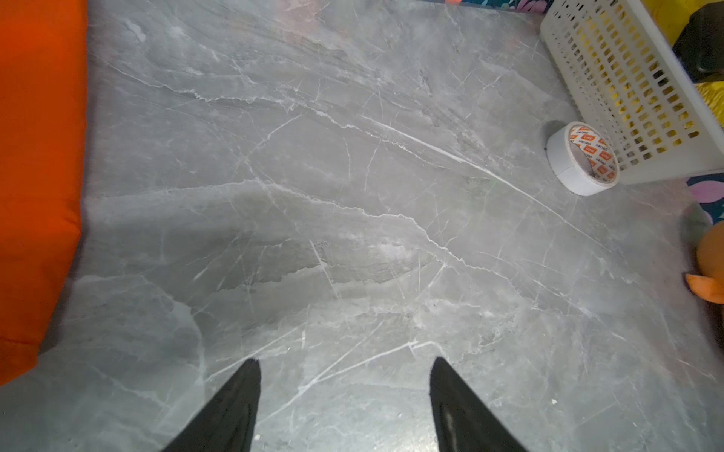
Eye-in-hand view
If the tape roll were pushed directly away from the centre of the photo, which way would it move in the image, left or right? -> Right
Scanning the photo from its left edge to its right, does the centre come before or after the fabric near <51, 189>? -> After
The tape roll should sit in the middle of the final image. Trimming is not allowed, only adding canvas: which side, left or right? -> Right
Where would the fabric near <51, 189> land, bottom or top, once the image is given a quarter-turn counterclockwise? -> Bottom
